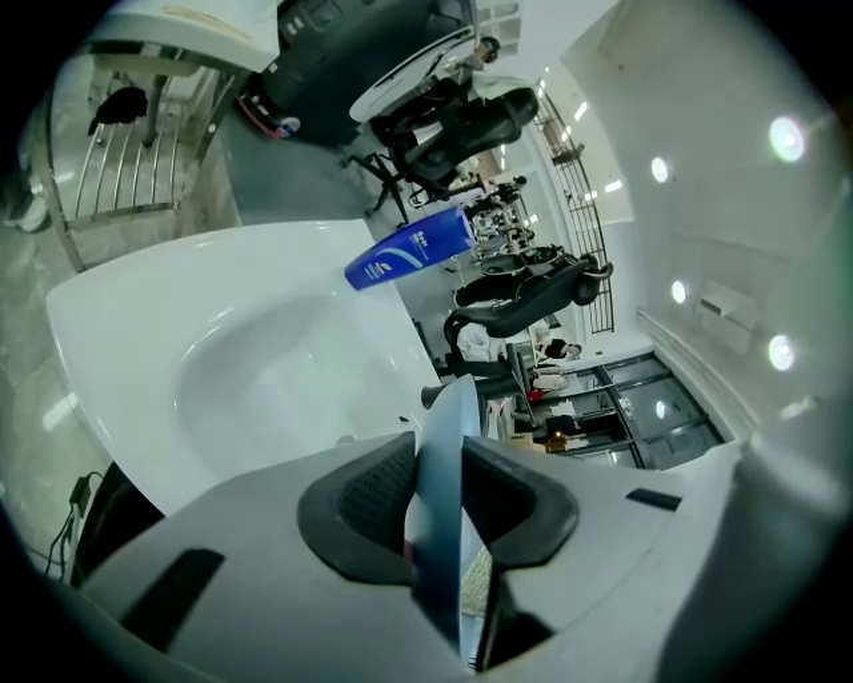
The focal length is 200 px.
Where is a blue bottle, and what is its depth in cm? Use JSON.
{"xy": [440, 235], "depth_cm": 20.4}
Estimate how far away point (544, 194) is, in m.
3.825
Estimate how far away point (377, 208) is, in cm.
109.3
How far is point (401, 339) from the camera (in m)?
0.354
